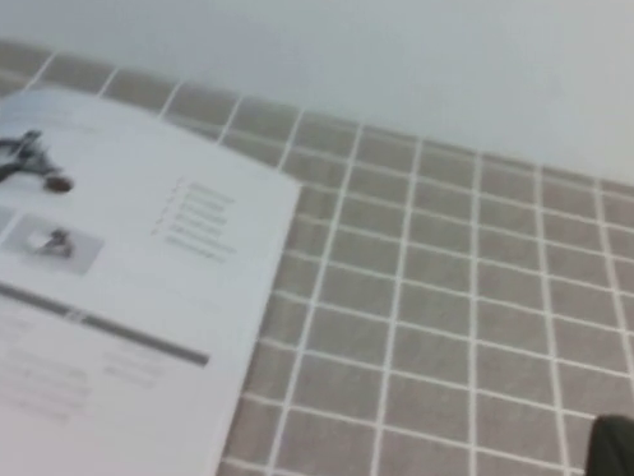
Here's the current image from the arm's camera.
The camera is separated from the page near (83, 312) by 15.1 inches.
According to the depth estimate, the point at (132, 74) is 24.0 inches from the camera.
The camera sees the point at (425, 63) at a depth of 23.2 inches.
